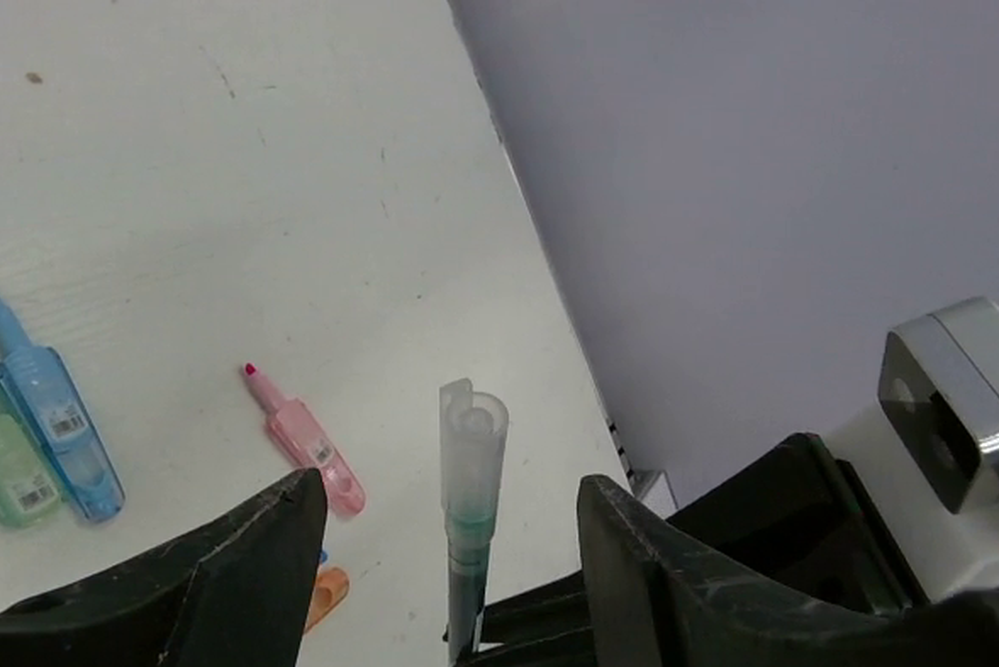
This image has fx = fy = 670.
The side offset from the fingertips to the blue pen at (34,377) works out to 0.192 meters left.
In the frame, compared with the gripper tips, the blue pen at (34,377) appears higher.
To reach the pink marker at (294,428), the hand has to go left.
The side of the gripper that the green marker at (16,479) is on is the left.
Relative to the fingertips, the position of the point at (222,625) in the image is lower.
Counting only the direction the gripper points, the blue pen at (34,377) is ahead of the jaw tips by 0.117 meters.
